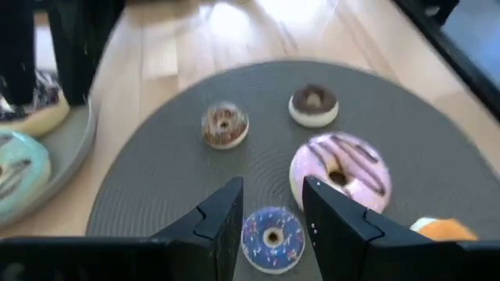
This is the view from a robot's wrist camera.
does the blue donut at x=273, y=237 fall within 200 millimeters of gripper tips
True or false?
True.
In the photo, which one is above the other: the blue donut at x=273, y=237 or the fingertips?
The fingertips.
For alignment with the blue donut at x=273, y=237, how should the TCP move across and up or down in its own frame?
Right 5 millimeters, down 78 millimeters.
